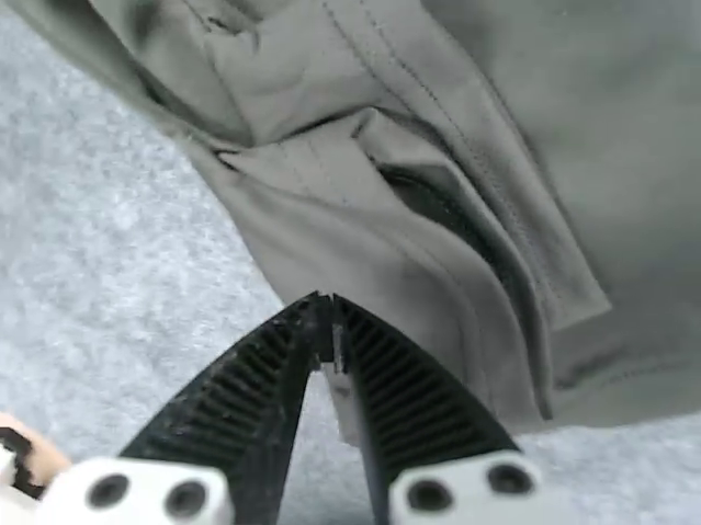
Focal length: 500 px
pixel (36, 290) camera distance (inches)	7.5
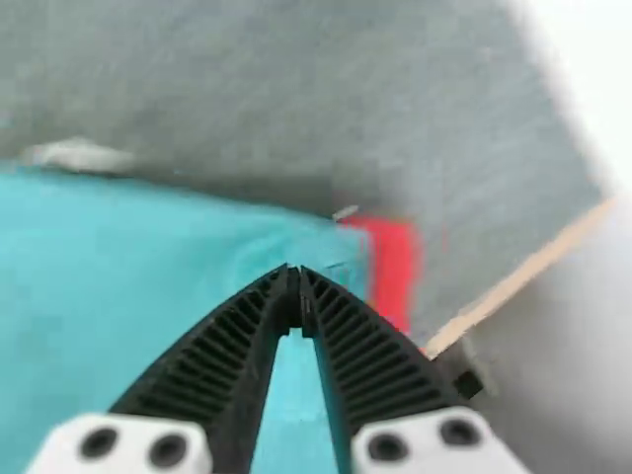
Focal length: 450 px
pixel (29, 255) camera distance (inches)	8.1
